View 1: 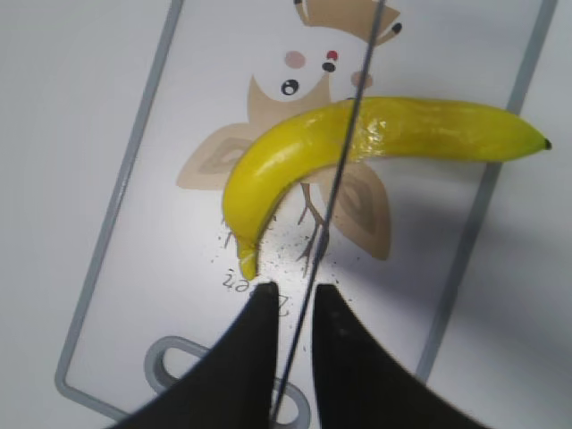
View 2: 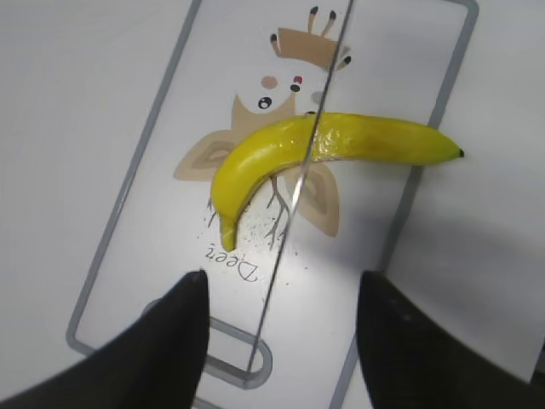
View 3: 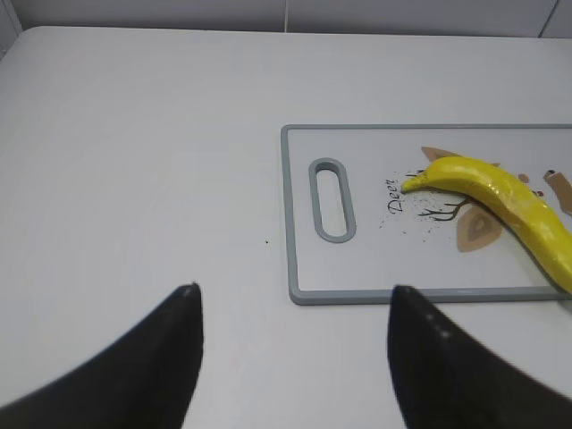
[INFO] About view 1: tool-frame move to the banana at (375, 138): 4.4 cm to the right, 2.2 cm up, 13.3 cm forward.
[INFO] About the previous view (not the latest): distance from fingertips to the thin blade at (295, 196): 20.9 cm.
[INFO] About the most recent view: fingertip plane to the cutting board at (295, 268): 24.4 cm.
